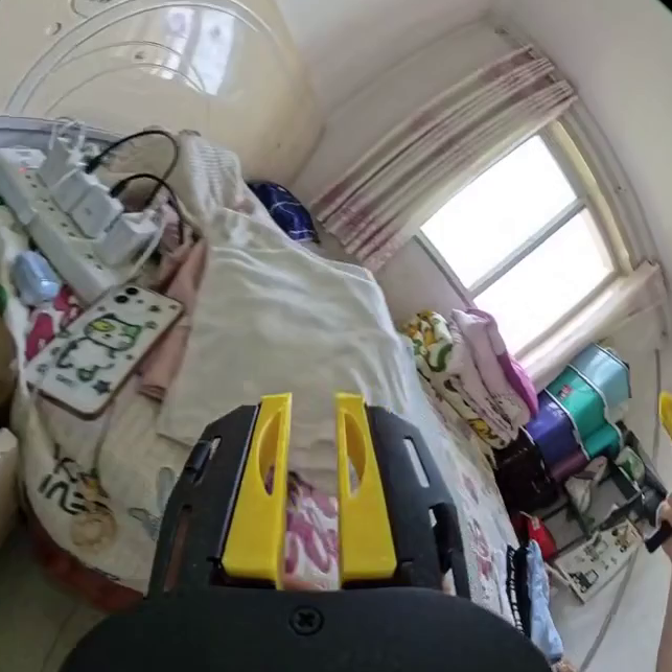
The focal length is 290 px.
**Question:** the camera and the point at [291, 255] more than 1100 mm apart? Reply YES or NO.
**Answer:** NO

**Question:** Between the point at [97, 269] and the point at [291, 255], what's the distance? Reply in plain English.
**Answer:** Just about 293 mm.

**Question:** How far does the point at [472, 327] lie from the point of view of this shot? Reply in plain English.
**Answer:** 1622 mm.

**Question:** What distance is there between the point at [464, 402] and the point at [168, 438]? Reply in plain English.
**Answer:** That's roughly 1732 mm.

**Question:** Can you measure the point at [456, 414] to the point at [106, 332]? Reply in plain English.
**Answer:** Close to 1802 mm.

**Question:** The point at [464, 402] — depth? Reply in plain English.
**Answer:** 1661 mm.

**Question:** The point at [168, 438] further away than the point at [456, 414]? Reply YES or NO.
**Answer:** NO

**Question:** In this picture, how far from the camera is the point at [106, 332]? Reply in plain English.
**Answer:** Its depth is about 243 mm.

